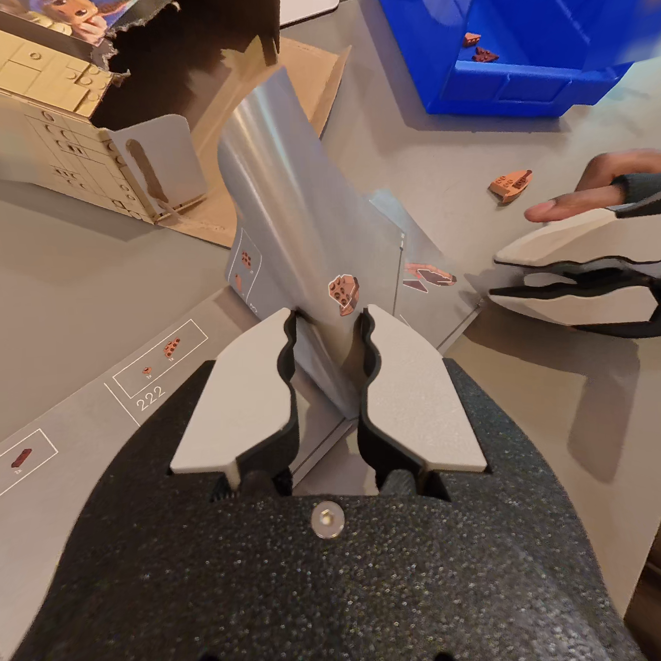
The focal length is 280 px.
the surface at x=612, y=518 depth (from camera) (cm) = 19.3
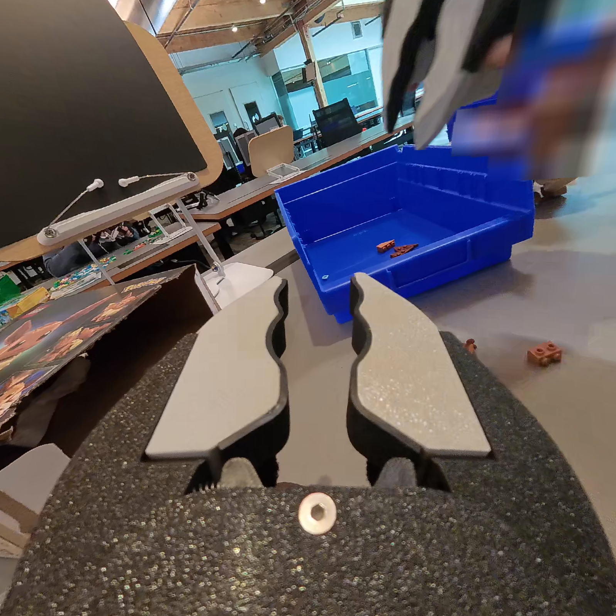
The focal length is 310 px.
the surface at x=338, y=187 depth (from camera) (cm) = 49.8
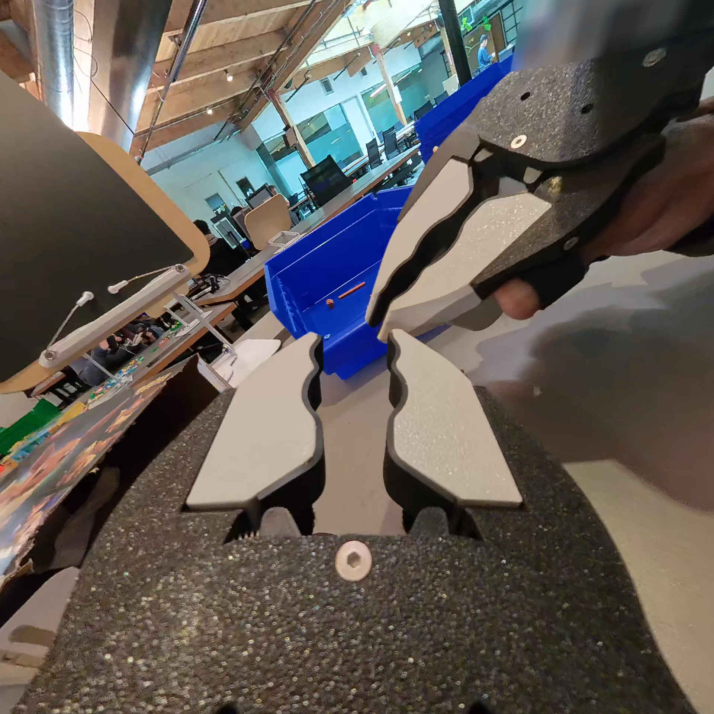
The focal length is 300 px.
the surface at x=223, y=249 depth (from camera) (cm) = 324.9
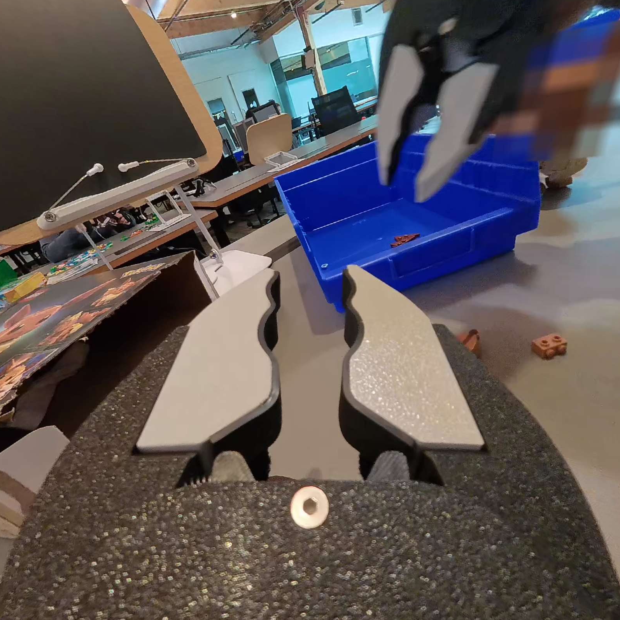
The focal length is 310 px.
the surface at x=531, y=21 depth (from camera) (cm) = 14.9
